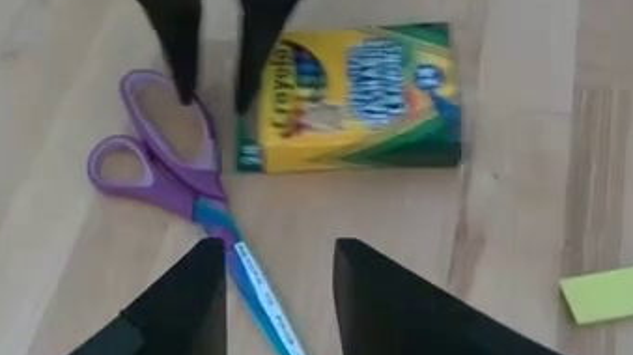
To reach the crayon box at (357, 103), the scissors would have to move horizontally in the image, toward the right.
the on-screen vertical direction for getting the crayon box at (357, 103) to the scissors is down
